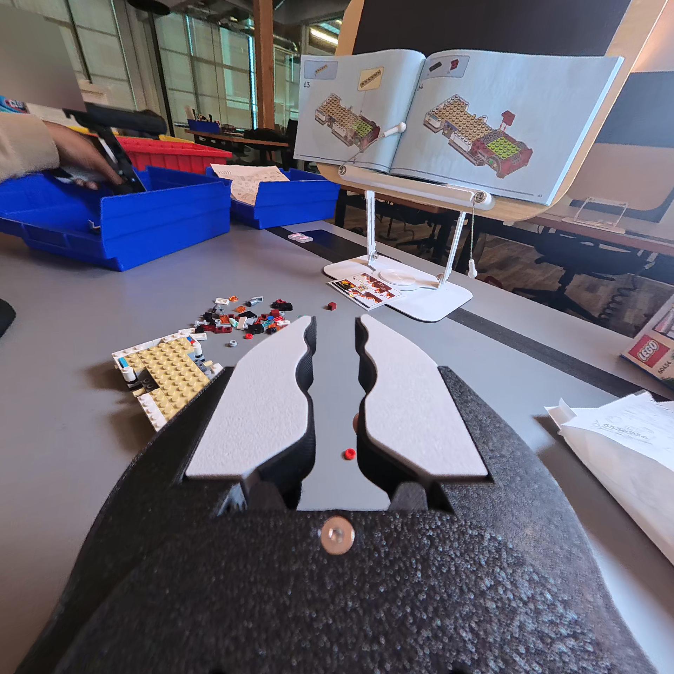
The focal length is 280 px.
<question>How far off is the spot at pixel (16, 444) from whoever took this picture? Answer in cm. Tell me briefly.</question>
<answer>Maybe 19.2 cm.</answer>
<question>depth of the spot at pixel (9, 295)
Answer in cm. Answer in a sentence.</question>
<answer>It's about 33.4 cm away.</answer>
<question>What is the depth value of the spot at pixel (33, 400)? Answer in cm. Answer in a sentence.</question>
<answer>I'd say 22.2 cm.</answer>
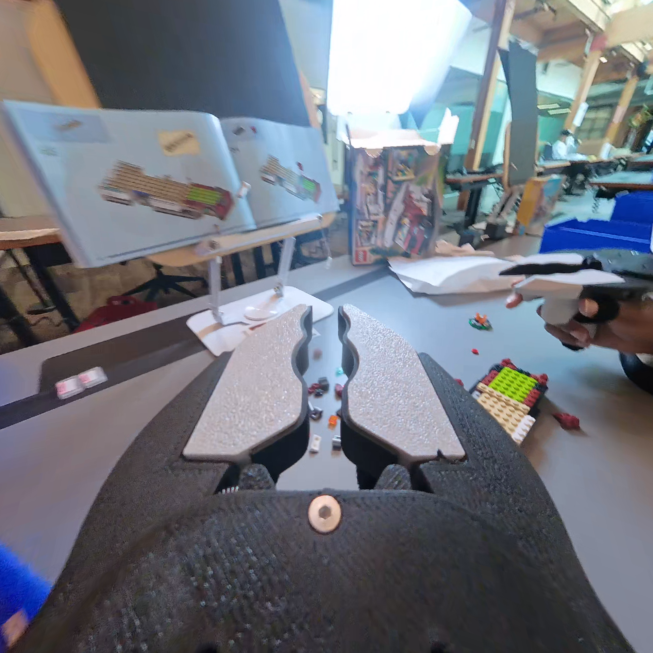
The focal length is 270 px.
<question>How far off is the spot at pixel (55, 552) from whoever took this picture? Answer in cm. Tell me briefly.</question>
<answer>Maybe 20.2 cm.</answer>
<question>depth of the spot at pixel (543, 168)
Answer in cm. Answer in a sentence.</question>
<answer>It's about 407.2 cm away.</answer>
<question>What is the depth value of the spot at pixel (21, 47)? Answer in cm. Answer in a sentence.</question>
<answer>I'd say 402.8 cm.</answer>
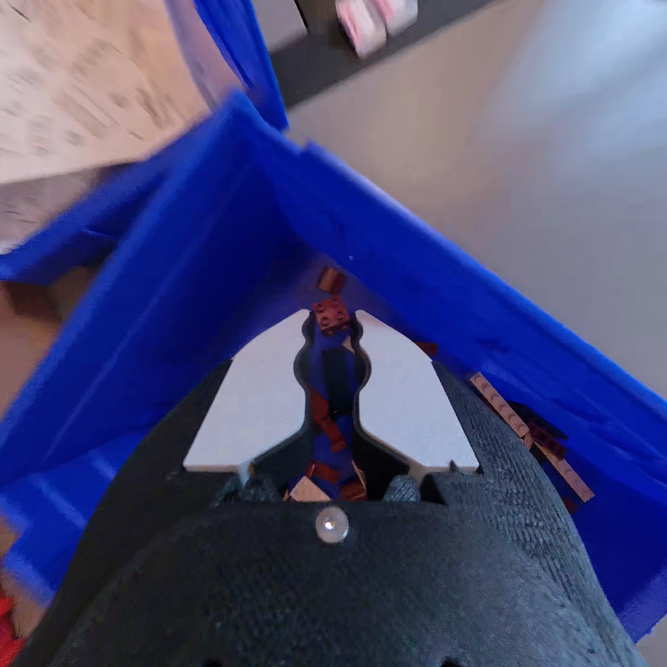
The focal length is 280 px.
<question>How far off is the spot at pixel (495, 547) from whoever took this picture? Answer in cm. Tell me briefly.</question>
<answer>Maybe 4.7 cm.</answer>
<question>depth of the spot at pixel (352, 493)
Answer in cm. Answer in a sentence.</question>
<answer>It's about 19.7 cm away.</answer>
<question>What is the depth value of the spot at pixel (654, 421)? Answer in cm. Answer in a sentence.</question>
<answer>I'd say 9.5 cm.</answer>
